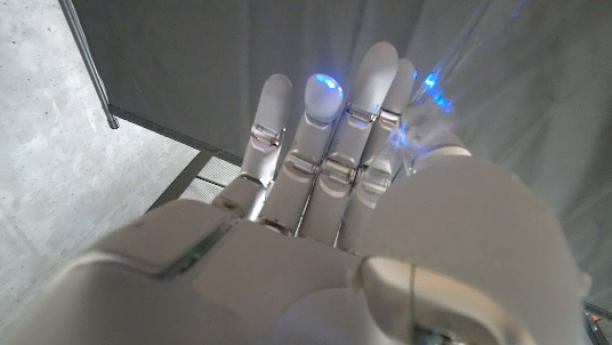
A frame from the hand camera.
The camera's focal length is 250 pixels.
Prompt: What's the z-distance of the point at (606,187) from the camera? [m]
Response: 0.427 m

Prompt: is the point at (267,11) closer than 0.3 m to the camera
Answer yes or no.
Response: No

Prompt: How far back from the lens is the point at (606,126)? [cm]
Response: 37.6 cm

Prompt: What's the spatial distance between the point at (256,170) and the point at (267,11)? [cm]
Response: 43.0 cm

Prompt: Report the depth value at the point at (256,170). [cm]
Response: 12.7 cm

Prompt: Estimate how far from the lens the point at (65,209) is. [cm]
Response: 90.5 cm

